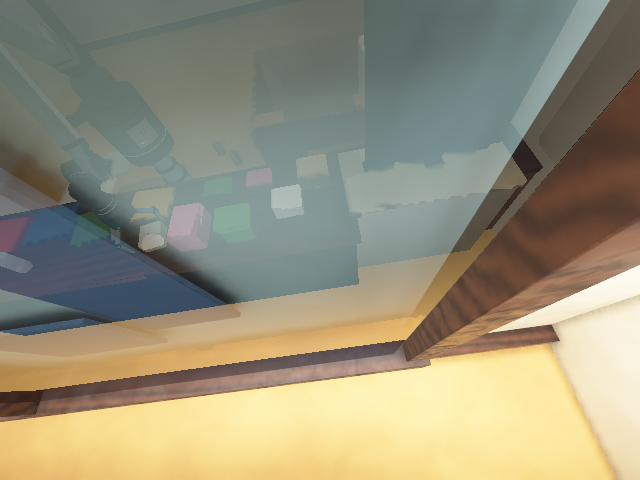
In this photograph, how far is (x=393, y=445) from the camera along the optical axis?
1.272m

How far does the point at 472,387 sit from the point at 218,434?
4.346 ft

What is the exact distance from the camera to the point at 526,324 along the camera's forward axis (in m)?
1.247

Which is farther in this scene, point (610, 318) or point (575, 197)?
point (610, 318)

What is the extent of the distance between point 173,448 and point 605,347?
2044mm

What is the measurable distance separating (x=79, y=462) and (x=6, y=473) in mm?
430

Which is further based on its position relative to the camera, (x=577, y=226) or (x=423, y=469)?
(x=423, y=469)

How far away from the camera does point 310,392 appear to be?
1429 millimetres

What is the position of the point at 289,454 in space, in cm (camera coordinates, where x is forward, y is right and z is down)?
(131.4, -15.0, 105.5)

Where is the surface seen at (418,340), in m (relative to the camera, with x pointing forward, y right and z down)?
(0.528, 0.195, 0.198)

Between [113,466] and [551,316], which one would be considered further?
[113,466]

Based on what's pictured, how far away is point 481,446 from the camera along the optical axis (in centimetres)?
122.4

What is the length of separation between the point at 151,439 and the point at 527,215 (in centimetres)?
196.1

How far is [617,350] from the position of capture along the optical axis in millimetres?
1019

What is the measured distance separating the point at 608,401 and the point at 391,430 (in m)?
0.898

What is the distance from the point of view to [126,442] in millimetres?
1444

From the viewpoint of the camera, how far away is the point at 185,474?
4.387 ft

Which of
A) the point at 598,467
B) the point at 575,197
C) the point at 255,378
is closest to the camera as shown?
the point at 575,197

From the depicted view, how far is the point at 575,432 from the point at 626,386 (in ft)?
1.203

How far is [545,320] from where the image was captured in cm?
120.2

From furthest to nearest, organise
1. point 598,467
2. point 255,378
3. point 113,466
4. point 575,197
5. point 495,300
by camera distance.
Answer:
point 113,466
point 598,467
point 255,378
point 495,300
point 575,197

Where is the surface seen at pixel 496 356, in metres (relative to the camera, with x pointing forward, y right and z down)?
(1.383, 0.914, 0.603)

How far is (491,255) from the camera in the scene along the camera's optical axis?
0.713 ft
